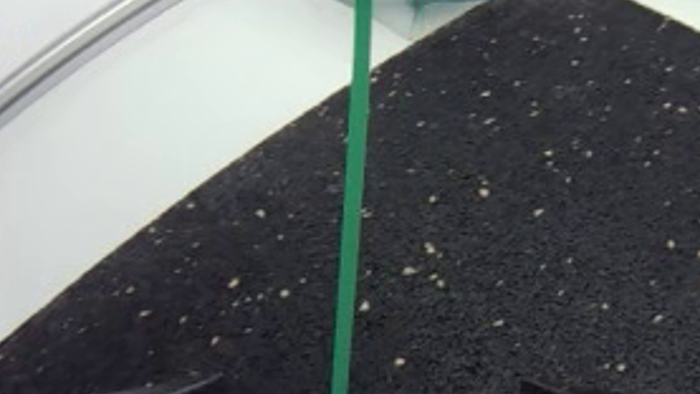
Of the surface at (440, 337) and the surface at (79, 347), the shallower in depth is the surface at (440, 337).
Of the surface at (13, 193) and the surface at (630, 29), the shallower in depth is the surface at (630, 29).
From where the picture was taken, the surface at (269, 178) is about 39.5 cm away.
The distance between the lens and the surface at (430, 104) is 40.5 cm.
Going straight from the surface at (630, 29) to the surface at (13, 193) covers 57.9 cm.
